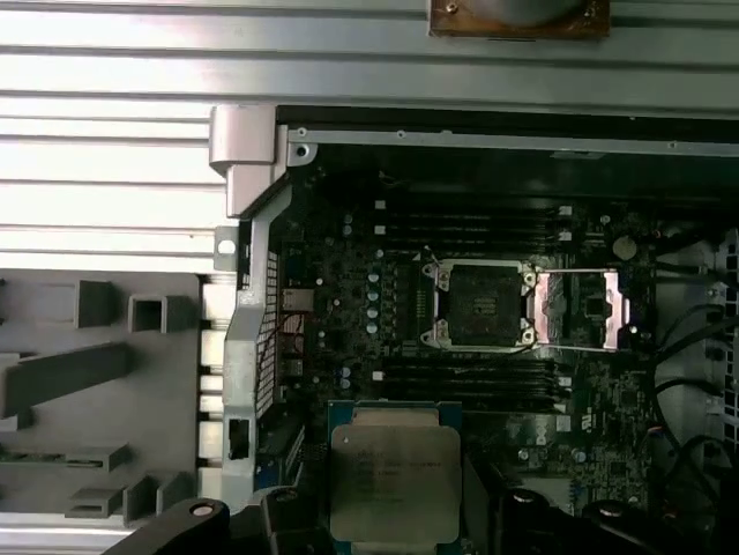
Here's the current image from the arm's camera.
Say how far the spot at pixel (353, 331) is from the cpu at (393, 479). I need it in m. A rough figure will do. 0.23m.
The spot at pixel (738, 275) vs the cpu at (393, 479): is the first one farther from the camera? Yes.
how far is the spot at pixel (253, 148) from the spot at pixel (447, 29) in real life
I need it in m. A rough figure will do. 0.26m.
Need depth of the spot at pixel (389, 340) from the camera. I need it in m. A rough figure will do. 0.38m.
